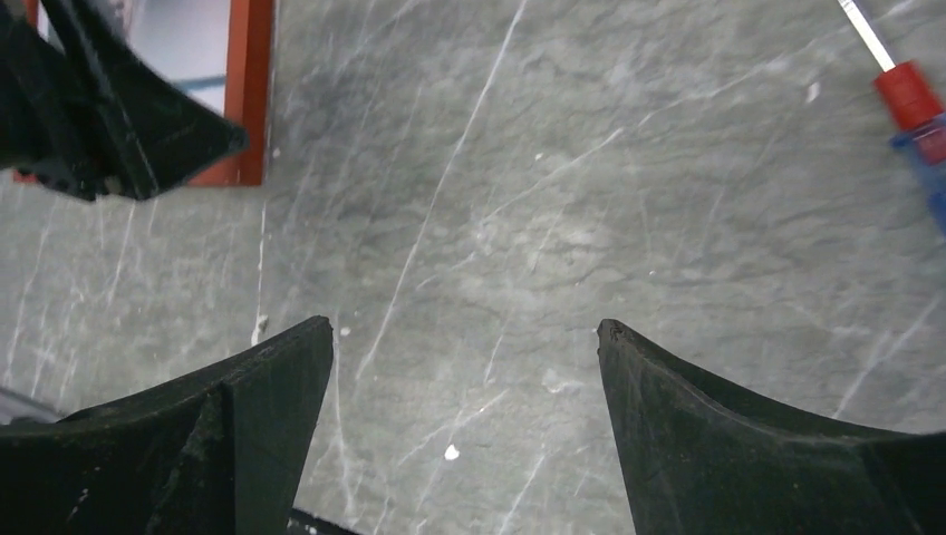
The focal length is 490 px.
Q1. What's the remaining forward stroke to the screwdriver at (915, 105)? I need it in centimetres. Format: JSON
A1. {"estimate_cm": 8.6}

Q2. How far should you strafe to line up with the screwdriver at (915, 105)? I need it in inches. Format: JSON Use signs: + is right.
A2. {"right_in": 6.8}

